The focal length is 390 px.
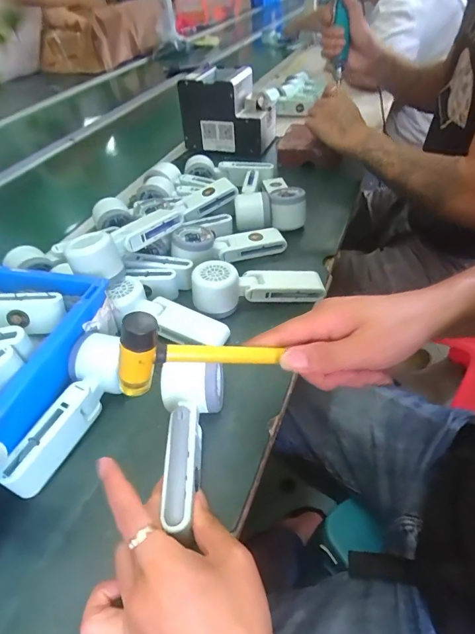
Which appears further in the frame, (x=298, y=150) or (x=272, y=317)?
(x=298, y=150)

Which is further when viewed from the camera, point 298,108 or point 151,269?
point 298,108

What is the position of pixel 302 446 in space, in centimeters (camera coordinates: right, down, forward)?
(10.0, 19.8, 59.9)

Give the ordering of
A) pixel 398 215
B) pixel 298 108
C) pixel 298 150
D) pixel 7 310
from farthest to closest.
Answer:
pixel 298 108 > pixel 398 215 > pixel 298 150 > pixel 7 310

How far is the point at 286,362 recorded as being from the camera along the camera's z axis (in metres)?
0.296

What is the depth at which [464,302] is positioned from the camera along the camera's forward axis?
1.080 ft

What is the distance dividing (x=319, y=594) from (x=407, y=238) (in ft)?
2.245

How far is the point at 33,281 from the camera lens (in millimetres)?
449

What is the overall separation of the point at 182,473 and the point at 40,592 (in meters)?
0.134

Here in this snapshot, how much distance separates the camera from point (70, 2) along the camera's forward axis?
2120 mm

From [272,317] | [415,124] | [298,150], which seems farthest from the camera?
[415,124]

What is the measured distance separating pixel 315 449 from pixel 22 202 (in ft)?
4.735

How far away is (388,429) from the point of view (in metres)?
0.531

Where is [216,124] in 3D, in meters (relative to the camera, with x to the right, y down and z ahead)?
(-0.045, -0.419, 0.849)

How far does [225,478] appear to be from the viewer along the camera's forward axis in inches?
13.90

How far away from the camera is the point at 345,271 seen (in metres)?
0.809

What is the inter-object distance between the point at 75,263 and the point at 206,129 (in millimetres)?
569

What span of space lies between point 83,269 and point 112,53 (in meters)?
2.486

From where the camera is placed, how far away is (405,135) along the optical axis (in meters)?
1.262

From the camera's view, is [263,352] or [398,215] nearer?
[263,352]

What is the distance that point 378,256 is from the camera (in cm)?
83.3

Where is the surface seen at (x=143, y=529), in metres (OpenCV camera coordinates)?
(-0.060, 0.135, 0.249)

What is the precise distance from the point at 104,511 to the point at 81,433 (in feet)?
0.284
